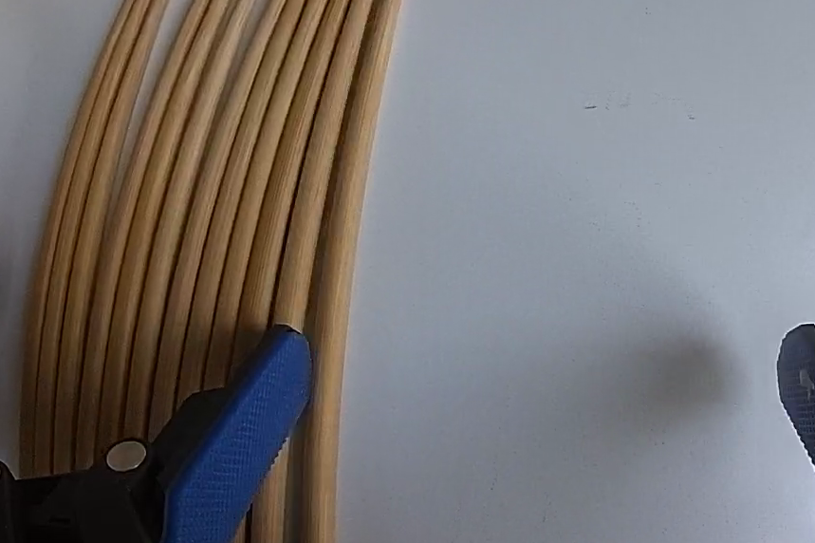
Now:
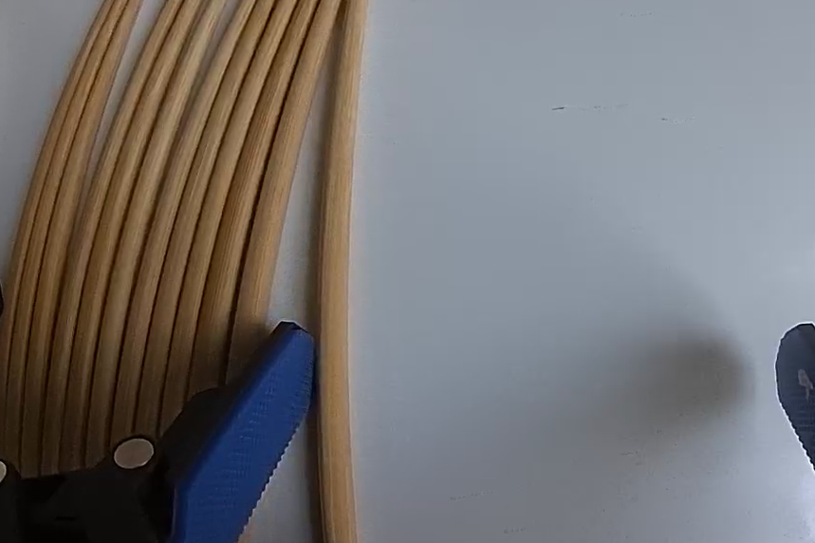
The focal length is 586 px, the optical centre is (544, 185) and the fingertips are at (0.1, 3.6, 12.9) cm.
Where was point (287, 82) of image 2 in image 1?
[320, 78]
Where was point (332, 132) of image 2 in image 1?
[354, 129]
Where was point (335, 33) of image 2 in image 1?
[367, 30]
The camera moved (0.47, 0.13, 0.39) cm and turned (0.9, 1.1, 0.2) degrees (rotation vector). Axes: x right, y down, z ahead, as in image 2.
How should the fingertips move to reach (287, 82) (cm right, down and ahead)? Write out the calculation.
Same point in image 1: (320, 78)
Lens distortion: too large to triangulate
Estimated depth ≈ 14.1 cm
Right of the camera ≈ -6.7 cm
Down from the camera ≈ -2.7 cm
Offset = (right, down, depth) - fingertips = (-6.7, -2.7, 14.1) - (0.1, 3.6, 12.9) = (-6.8, -6.3, 1.2) cm
Between the fingers? no
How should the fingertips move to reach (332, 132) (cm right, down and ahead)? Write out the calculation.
Same point in image 1: (354, 129)
Lens distortion: too large to triangulate
Estimated depth ≈ 13.6 cm
Right of the camera ≈ -5.2 cm
Down from the camera ≈ -1.3 cm
Offset = (right, down, depth) - fingertips = (-5.2, -1.3, 13.6) - (0.1, 3.6, 12.9) = (-5.3, -4.9, 0.7) cm
Between the fingers? no
